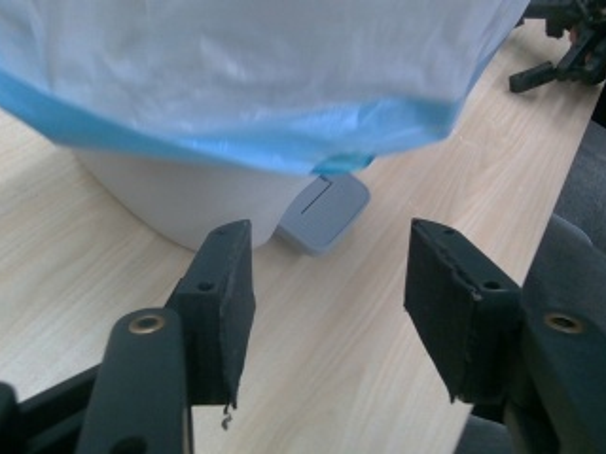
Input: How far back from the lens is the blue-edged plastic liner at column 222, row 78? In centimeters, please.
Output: 11.1 cm
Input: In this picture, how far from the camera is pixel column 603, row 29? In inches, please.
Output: 16.1 in
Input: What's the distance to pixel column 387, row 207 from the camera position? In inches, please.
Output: 12.8 in
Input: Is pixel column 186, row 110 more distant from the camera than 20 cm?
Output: no
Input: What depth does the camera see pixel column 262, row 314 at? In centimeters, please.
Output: 25.6 cm
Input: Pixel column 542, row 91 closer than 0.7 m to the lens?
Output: yes
